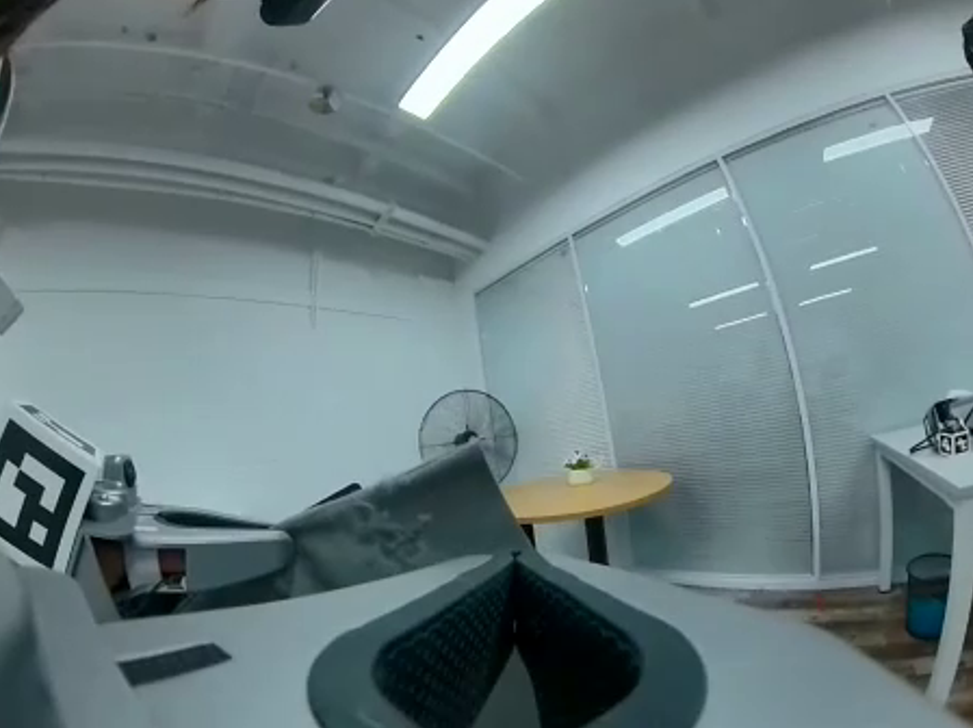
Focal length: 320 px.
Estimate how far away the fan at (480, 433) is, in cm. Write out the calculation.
True size ≈ 73.0 cm
Edge pixels: (425, 418), (517, 443)
Apparent size = √((517 - 425)² + (443 - 418)²) = 95 px
Distance = focal length · true size / apparent size = 320 · 73.0 / 95 = 245.9 cm
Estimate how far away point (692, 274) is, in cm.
166.6
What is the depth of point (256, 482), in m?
1.69
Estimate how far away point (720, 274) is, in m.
1.56
